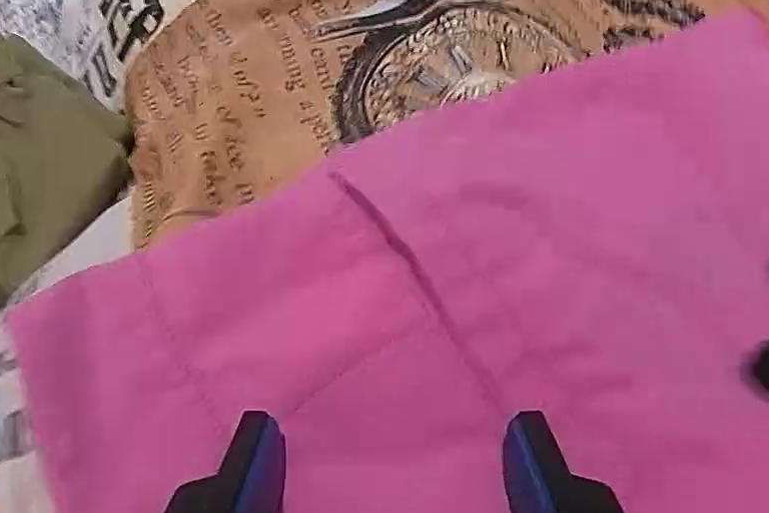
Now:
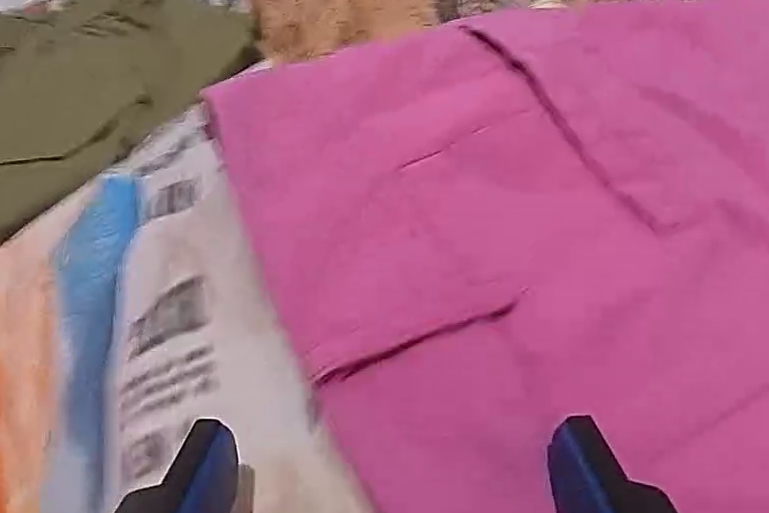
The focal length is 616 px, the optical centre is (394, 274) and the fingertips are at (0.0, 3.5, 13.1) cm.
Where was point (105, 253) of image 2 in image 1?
out of view
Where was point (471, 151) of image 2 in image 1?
[333, 412]
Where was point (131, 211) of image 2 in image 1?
out of view
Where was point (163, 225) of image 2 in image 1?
[9, 474]
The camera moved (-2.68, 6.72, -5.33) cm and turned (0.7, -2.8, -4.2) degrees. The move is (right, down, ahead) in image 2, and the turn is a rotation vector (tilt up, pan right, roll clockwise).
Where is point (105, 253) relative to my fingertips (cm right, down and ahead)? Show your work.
Same point in image 1: out of view, so can't triangulate
Estimated depth ≈ 21.5 cm
Right of the camera ≈ -10.9 cm
Down from the camera ≈ -0.8 cm
From the fingertips = (right, down, depth) - fingertips = (-10.9, -0.8, 21.5) - (0.0, 3.5, 13.1) = (-10.9, -4.3, 8.4) cm
Is that point where the fingertips would close? no
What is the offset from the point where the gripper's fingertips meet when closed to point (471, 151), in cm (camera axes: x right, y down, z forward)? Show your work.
Same point in image 1: (333, 412)
Lens distortion: small
Corrected for the turn = (333, 412) rotated by (-0.7, 2.8, 4.2) degrees = (353, 416)
Disparity in y = 416 - 151 = 265 px
Pixels from centre = 416 - 274 = 142 px
Depth = (focal length * move down - pixels from centre * move ahead) / disparity = (616 * 6.72 - 142 * (-5.33)) / 265 = (4139.52 - (-756.86)) / 265 = 4896.38 / 265 = 18.5 cm
Right of the camera = (x - centre x) * depth / focal length = (471 - 394) * 18.5 / 616 = 2.3 cm
Down from the camera = (y - centre y) * depth / focal length = (151 - 274) * 18.5 / 616 = -3.7 cm
From the fingertips = (right, down, depth) - fingertips = (2.3, -3.7, 18.5) - (0.0, 3.5, 13.1) = (2.3, -7.2, 5.4) cm
Is that point where the fingertips would close? no
